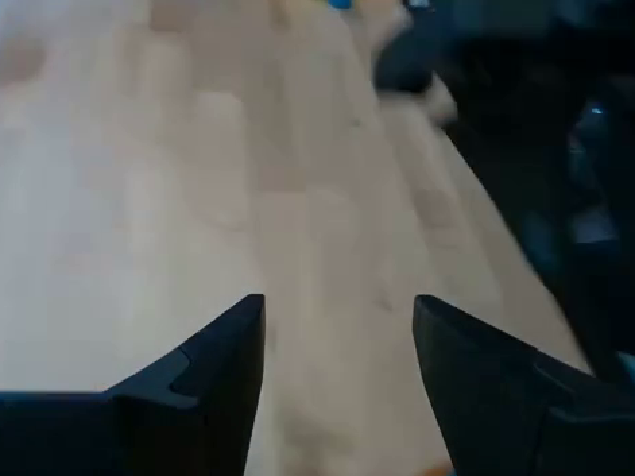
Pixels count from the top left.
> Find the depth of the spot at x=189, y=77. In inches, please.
16.5 inches.
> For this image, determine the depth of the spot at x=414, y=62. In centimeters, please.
Roughly 15.2 centimeters.
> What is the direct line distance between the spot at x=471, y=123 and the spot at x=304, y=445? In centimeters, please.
19.6 centimeters
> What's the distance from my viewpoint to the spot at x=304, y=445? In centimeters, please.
Maybe 25.2 centimeters.
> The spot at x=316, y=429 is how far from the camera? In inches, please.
Approximately 10.2 inches.
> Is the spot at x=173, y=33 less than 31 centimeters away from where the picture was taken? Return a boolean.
false
